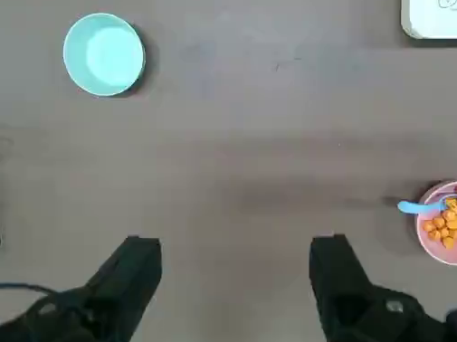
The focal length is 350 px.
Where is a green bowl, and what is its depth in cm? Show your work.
Position in the image: (104, 56)
Endpoints: (104, 14), (104, 95)
Size in pixels = 95 - 14 = 81 px
True size ≈ 12.0 cm
Distance from the camera = focal length * true size / size in pixels = 350 * 12.0 / 81 = 51.9 cm
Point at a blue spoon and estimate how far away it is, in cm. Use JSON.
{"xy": [405, 206], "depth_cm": 49.9}
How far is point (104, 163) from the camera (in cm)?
58.1
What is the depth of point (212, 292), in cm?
61.1
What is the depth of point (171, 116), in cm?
56.6
